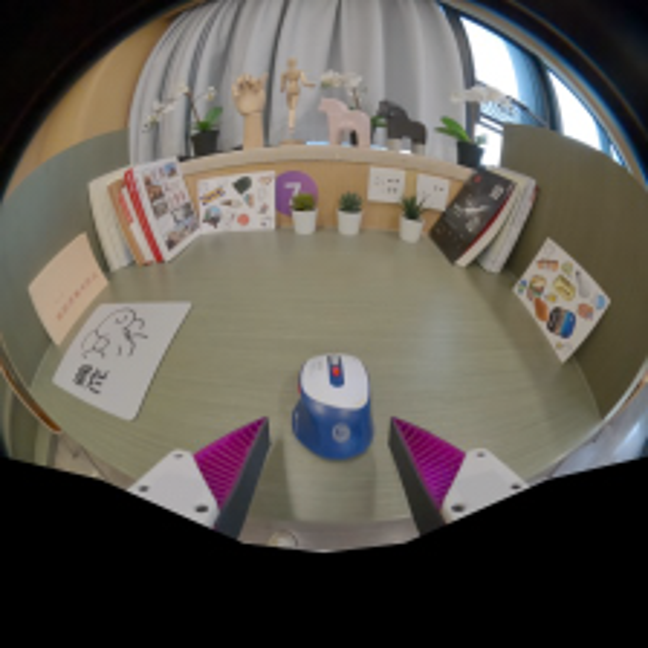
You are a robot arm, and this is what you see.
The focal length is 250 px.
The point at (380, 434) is 0.0 centimetres above the tabletop.
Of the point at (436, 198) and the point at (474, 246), the point at (474, 246) is lower.
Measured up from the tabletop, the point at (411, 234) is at 2.2 centimetres.
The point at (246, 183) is 12.1 centimetres above the tabletop.
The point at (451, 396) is 0.0 centimetres above the tabletop.
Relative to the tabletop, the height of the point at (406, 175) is 15.1 centimetres.
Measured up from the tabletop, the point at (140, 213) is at 12.6 centimetres.
